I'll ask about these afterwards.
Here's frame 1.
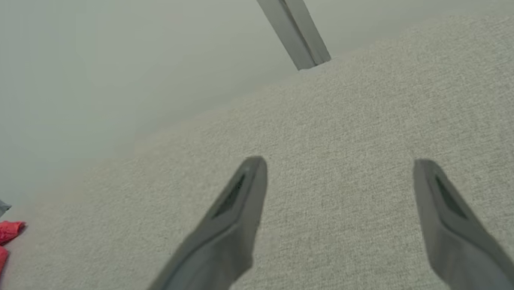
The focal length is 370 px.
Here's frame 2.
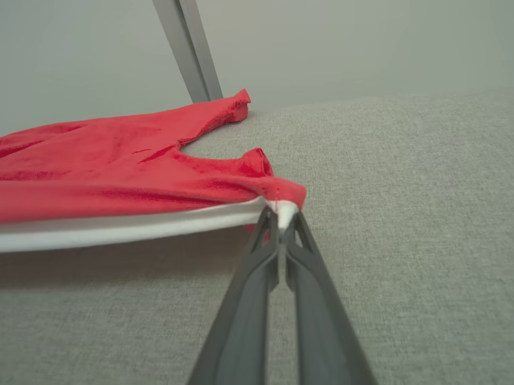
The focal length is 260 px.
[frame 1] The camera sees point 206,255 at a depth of 7.9 centimeters.
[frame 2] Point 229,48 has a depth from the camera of 53.1 centimeters.
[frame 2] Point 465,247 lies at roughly 13.9 centimeters from the camera.
